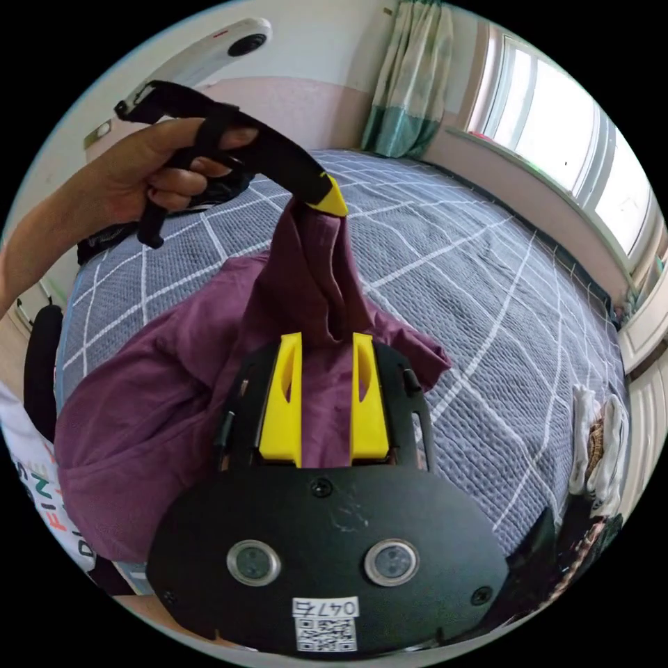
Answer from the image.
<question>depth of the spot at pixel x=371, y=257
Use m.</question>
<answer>0.35 meters</answer>
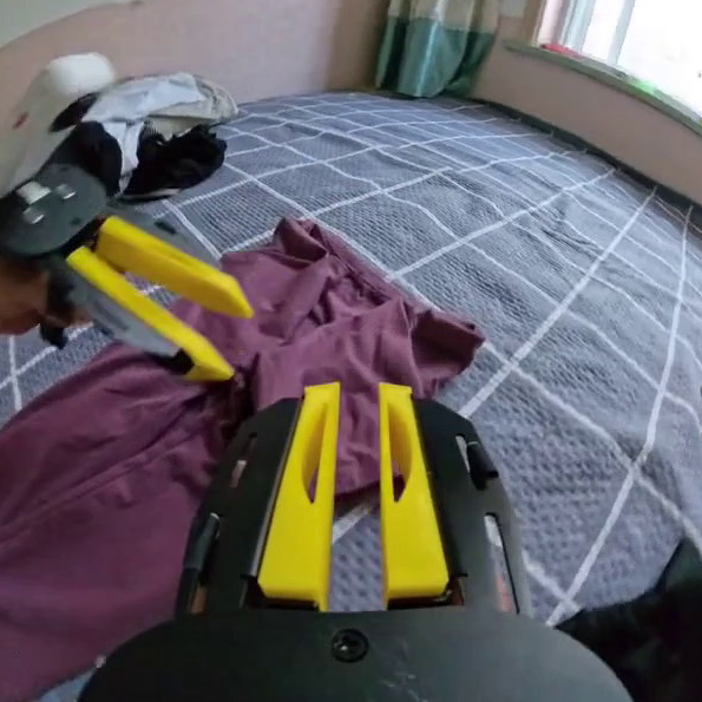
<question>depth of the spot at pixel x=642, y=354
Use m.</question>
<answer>0.39 meters</answer>
